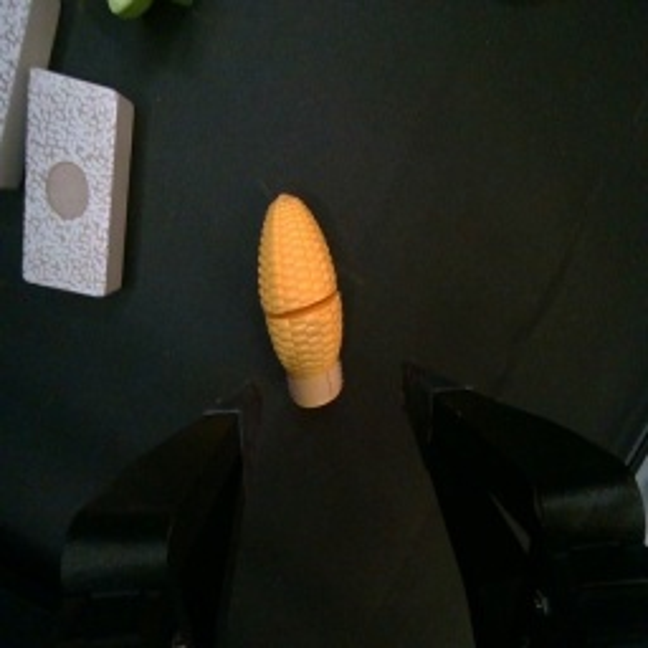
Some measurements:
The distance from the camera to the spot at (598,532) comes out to 3 inches.
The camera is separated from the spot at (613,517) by 3 inches.
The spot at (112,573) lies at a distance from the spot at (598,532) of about 3 inches.
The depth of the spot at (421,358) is 9 inches.
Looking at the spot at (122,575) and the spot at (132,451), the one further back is the spot at (132,451).
